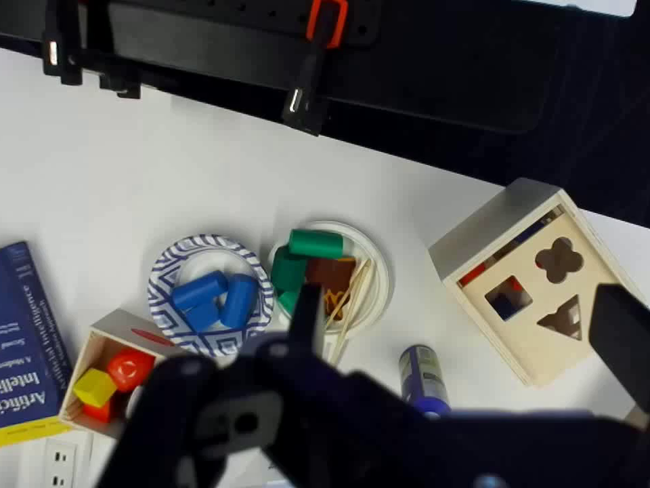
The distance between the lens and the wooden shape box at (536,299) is 19.0 in.
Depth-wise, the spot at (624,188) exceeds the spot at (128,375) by 28.2 in.
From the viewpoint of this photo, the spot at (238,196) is 24.3 in away.
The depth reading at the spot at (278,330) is 24.9 in.
